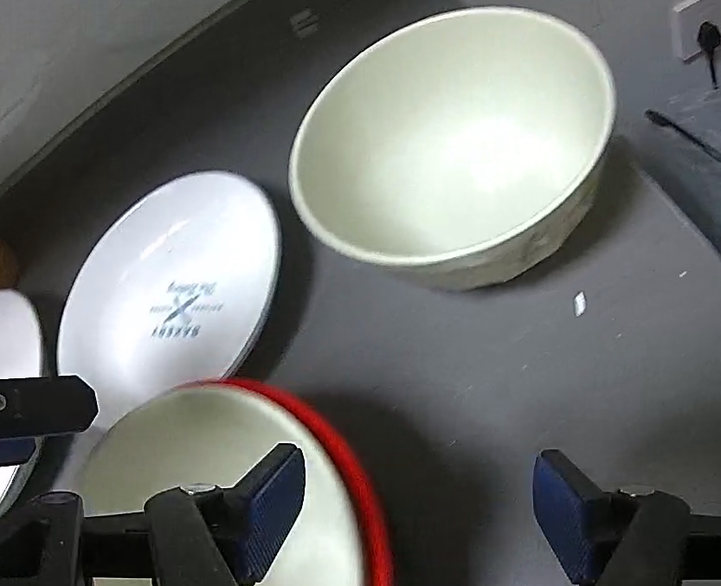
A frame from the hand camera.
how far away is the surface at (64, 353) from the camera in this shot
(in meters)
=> about 0.373 m
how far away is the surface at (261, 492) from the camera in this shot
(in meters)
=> about 0.107 m
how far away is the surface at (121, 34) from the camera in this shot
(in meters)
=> about 0.453 m
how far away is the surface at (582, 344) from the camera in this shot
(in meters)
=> about 0.266 m
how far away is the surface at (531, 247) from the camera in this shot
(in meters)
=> about 0.243 m
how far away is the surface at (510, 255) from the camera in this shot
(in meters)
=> about 0.243 m
